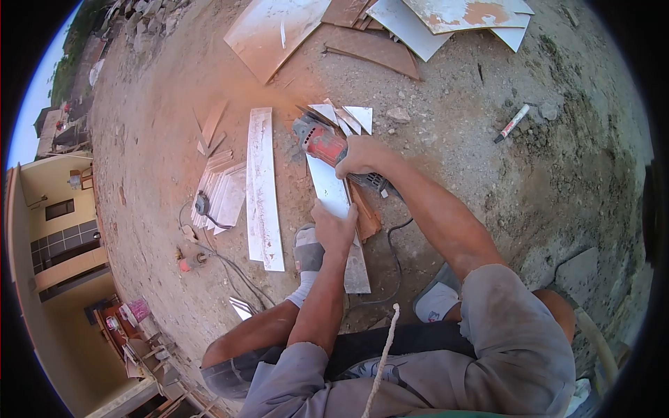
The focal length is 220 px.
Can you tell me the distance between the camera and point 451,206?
0.858 feet

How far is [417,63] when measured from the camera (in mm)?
388

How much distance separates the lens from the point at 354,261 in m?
0.53

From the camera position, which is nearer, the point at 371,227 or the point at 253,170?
the point at 371,227

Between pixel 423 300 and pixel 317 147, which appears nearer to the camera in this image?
pixel 317 147

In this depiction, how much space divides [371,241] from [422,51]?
1.642 ft

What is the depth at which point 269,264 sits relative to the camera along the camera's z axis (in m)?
0.67

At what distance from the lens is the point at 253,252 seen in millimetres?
676

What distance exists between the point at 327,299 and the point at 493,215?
43.8 cm

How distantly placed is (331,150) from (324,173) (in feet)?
0.32

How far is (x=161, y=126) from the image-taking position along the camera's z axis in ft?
2.75

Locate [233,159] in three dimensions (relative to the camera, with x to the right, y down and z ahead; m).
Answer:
(-0.350, -0.188, 0.673)

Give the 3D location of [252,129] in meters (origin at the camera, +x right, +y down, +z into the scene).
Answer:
(-0.247, -0.256, 0.581)

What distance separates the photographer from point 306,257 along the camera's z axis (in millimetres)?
566

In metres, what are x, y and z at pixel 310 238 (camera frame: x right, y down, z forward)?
(-0.066, 0.068, 0.581)

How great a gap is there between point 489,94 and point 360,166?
391 mm

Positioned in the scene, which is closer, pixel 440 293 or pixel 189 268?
pixel 440 293

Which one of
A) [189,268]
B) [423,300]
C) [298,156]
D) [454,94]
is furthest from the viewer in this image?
[189,268]

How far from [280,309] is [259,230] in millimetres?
286

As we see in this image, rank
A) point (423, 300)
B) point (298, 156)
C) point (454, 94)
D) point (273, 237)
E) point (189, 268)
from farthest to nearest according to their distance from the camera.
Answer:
point (189, 268) → point (273, 237) → point (298, 156) → point (423, 300) → point (454, 94)

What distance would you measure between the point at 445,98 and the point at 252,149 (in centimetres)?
54.9

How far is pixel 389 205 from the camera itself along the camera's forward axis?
1.714ft

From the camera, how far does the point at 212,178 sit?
2.134 ft
